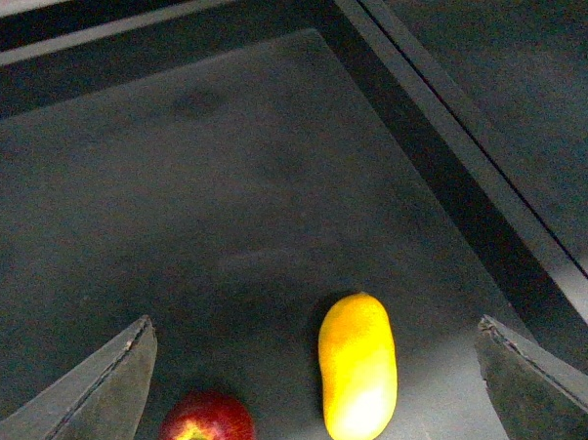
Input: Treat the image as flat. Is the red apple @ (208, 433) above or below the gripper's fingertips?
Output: Below
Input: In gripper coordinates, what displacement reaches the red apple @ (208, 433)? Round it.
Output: 5 cm to the left, 18 cm down, 9 cm forward
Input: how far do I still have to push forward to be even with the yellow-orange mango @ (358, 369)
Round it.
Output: 14 cm
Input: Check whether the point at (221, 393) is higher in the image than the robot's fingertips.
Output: No
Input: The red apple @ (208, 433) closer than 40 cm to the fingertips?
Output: Yes
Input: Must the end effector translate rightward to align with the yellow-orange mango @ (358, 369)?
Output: Yes
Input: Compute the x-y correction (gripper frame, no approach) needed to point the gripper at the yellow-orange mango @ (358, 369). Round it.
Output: 6 cm to the right, 17 cm down
